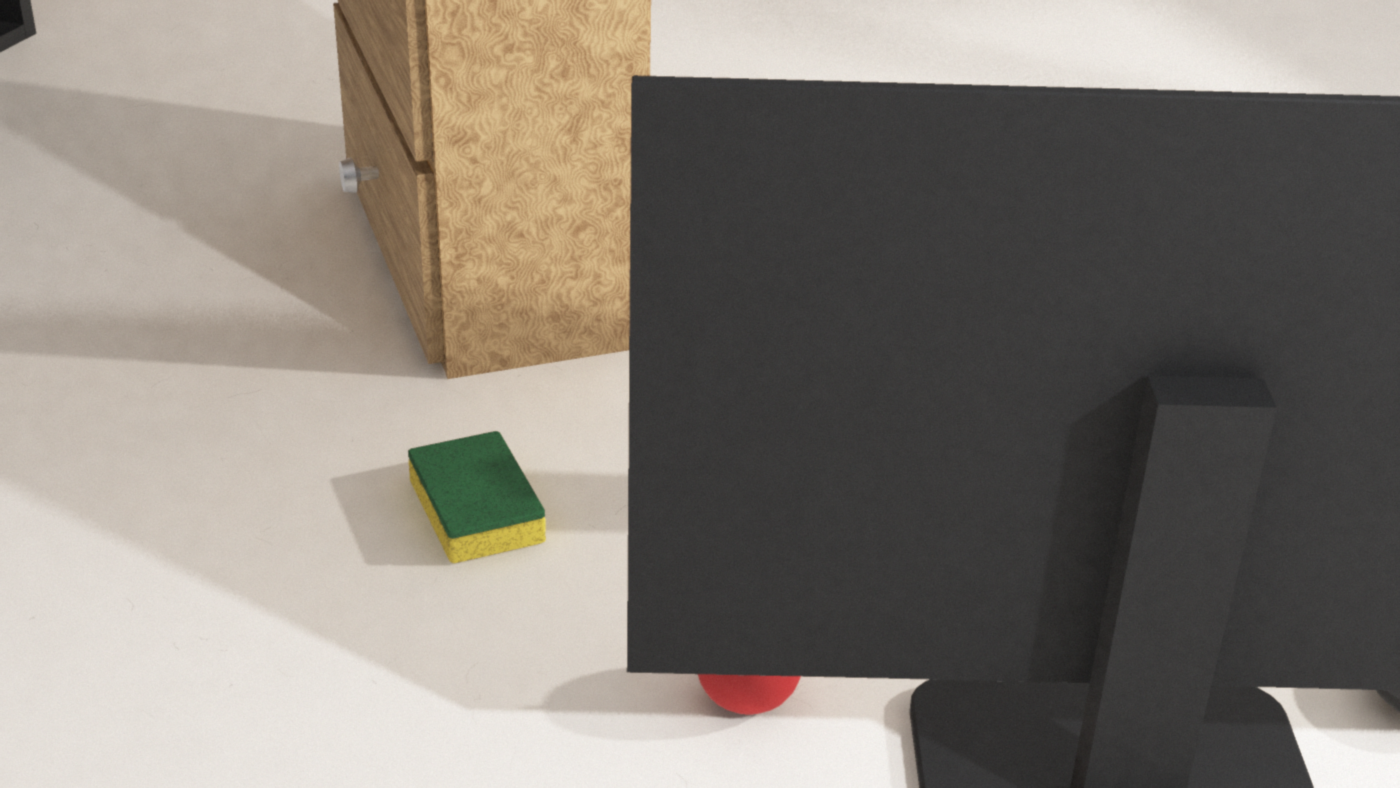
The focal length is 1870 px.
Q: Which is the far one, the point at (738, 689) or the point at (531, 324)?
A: point at (531, 324)
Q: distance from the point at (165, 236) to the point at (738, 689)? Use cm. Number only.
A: 73.9
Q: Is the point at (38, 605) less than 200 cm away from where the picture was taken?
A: yes
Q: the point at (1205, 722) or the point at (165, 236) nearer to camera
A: point at (1205, 722)
